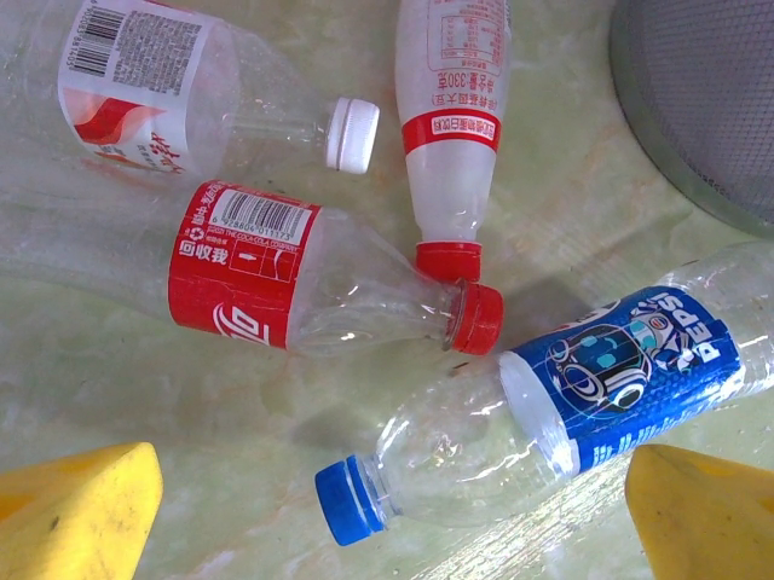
Question: Packing a shelf left to right in the order shown in the photo, does the blue-label bottle at [581, 387] go in after or before the red-label bottle at [304, 284]?
Answer: After.

Question: Which side of the red cap at [449, 261], left or right from the camera's view, can a gripper come in from sideways with no risk of bumping the blue-label bottle at [581, 387]?
Answer: Left.

Question: If the red cap at [449, 261] tows the red-label bottle at [304, 284] behind it, which way is the pair heading in the image, left or right?
Answer: Right.

Question: If your eyes travel up the frame, which of the blue-label bottle at [581, 387] or the red-label bottle at [304, 284] is the final one they meet?
Answer: The red-label bottle.

